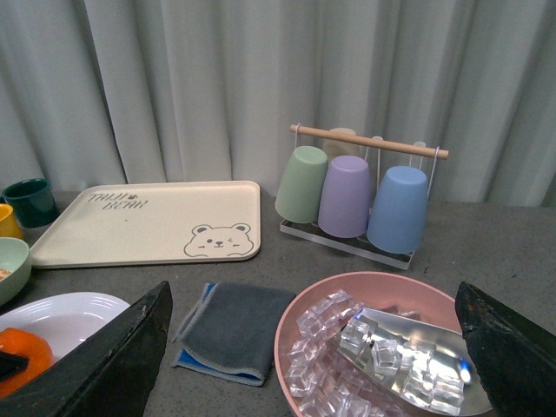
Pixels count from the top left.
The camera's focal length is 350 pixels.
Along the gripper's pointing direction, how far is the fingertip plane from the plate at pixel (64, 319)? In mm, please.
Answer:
227 mm
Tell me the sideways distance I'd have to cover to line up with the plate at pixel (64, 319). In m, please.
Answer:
left: 0.275 m
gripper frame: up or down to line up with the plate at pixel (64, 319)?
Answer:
down
